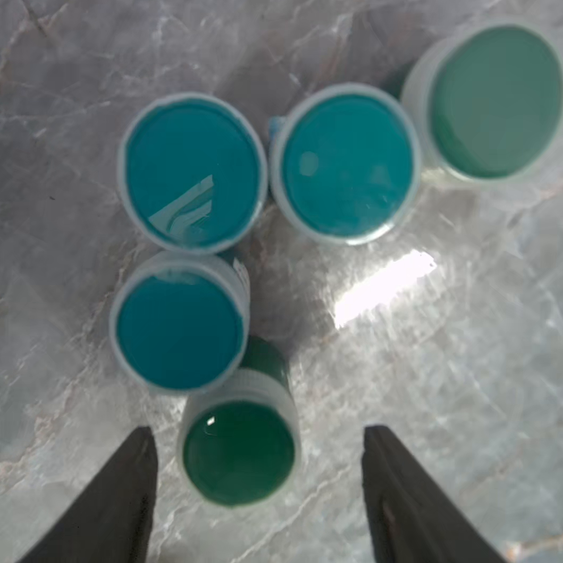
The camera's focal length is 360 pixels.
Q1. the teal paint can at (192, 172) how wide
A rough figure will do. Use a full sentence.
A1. The teal paint can at (192, 172) measures 3 centimeters across.

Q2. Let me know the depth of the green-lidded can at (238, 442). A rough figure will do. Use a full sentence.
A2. The depth of the green-lidded can at (238, 442) is 9 centimeters.

